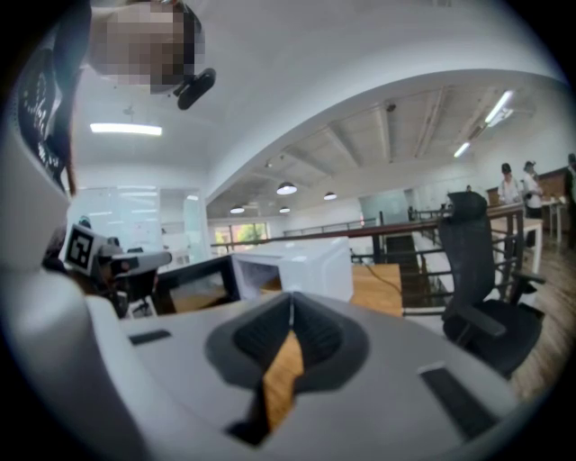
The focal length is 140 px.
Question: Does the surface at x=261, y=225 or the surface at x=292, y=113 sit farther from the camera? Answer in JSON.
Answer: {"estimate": "surface at x=261, y=225"}

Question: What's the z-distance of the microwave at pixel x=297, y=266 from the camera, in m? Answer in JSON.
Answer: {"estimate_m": 0.30}

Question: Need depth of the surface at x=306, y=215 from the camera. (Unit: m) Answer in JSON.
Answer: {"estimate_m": 6.34}

